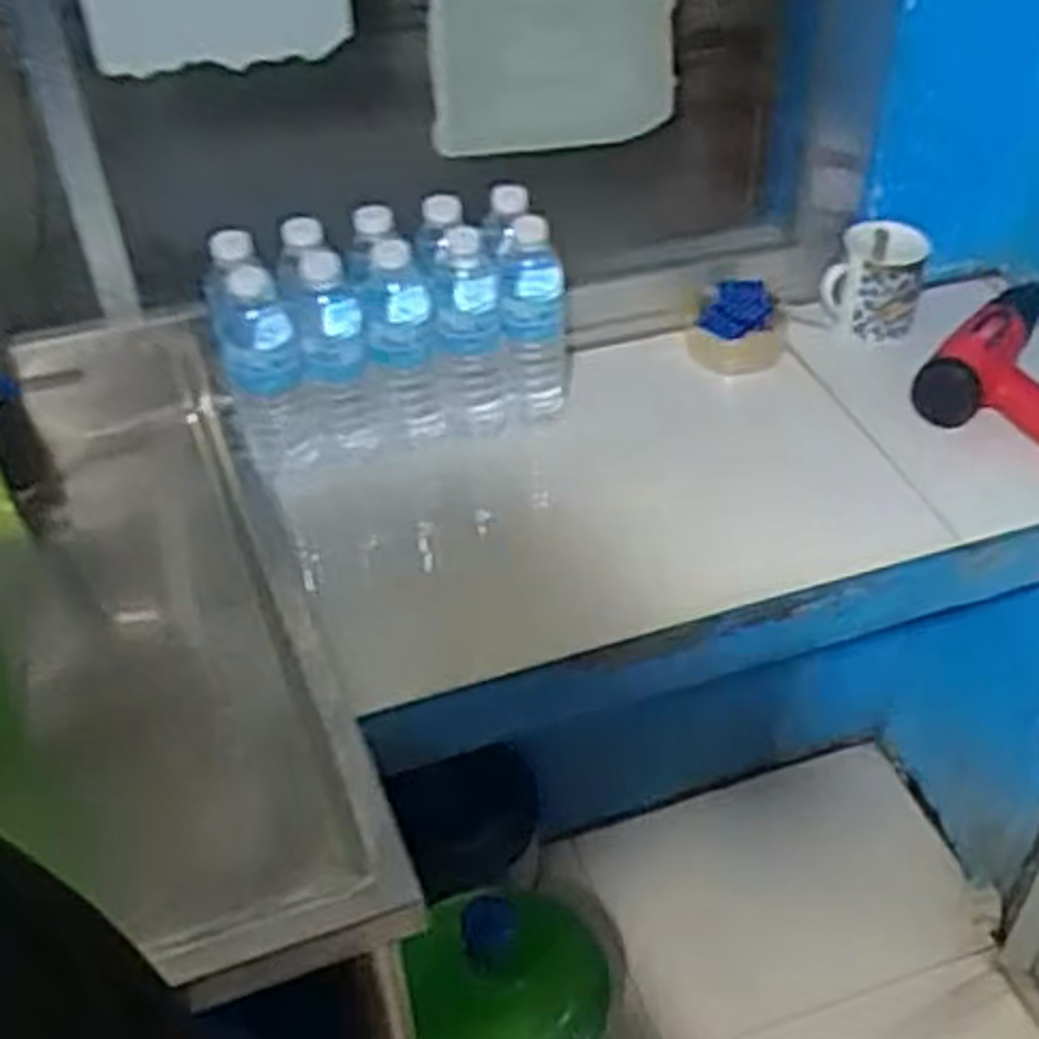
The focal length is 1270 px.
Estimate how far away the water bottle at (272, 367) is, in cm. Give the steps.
Edge pixels: (238, 263), (289, 467)
Physical size ≈ 19.4 cm
Size in pixels = √((289 − 238)² + (467 − 263)²) = 210 px
Distance from the camera = focal length × physical size / size in pixels = 1270 × 19.4 / 210 = 117.3 cm
